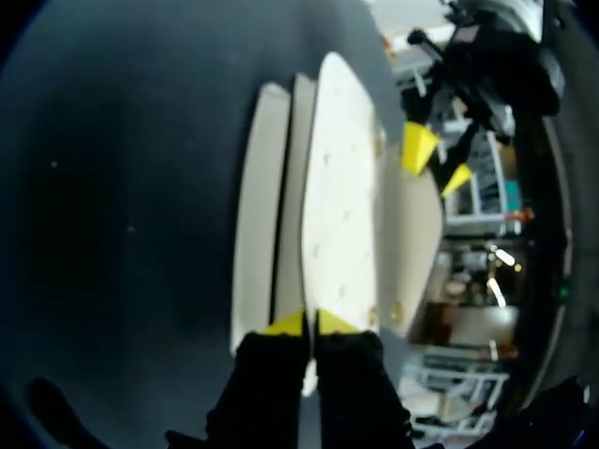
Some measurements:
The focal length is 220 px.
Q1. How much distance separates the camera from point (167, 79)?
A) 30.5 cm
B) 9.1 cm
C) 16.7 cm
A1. B)

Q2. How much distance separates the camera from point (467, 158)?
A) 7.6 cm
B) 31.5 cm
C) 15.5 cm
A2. C)

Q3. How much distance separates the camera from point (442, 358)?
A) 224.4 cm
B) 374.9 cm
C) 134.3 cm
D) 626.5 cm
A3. A)

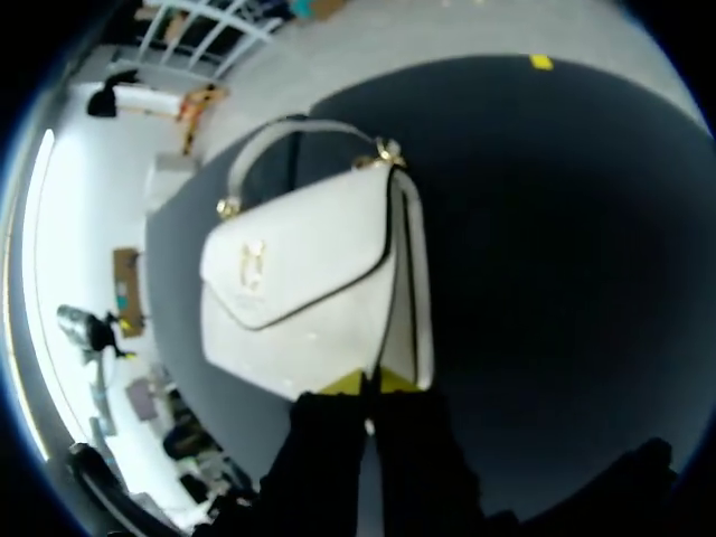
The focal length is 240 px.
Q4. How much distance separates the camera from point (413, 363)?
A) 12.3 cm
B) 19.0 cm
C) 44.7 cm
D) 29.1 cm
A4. A)

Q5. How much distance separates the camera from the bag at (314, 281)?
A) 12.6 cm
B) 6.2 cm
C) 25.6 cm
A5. A)

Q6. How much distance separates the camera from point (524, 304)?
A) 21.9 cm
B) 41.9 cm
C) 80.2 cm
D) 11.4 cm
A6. D)

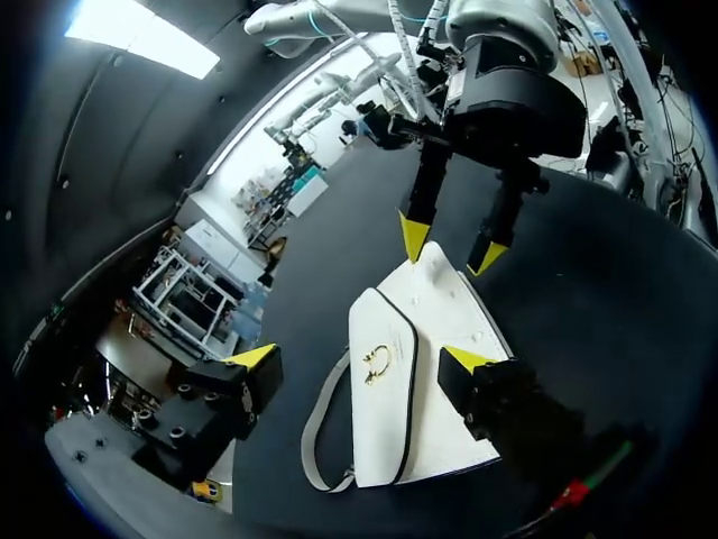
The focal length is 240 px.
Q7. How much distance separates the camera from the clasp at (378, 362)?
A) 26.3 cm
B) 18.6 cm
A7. B)

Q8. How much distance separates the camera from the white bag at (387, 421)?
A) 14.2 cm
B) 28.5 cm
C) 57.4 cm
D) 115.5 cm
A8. A)

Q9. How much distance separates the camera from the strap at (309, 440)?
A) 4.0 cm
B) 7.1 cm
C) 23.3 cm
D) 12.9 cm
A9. C)

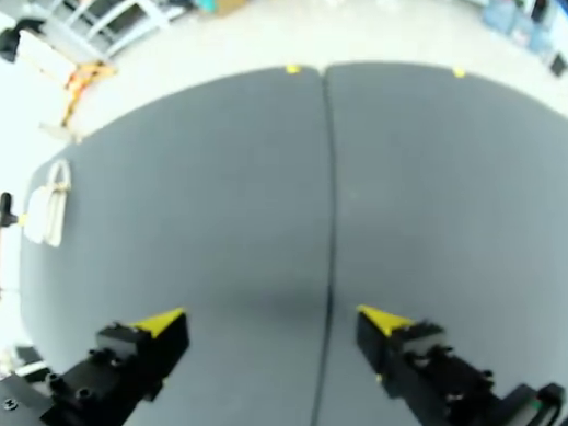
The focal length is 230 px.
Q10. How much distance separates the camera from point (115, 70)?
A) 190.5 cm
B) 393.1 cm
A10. A)

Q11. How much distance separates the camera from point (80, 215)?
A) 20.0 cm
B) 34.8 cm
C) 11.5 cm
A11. B)

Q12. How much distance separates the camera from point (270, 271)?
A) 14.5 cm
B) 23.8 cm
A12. B)

